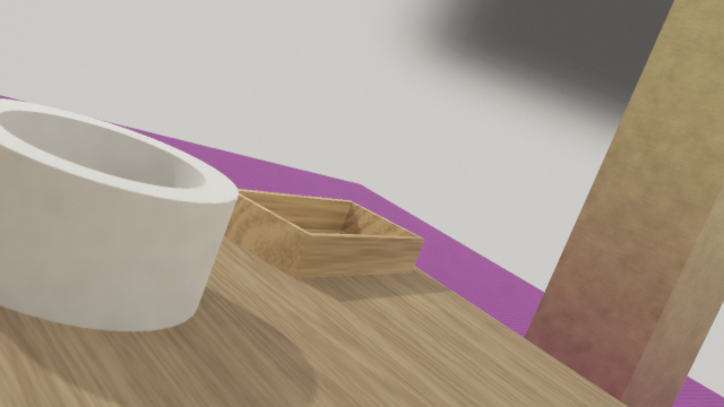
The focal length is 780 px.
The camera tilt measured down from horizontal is 10 degrees.
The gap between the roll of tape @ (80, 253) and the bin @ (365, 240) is 0.070 meters.
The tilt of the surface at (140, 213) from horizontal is 90 degrees.
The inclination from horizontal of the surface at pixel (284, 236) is 90 degrees.
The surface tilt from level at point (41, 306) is 90 degrees.
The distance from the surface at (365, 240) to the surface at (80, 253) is 0.206 meters.
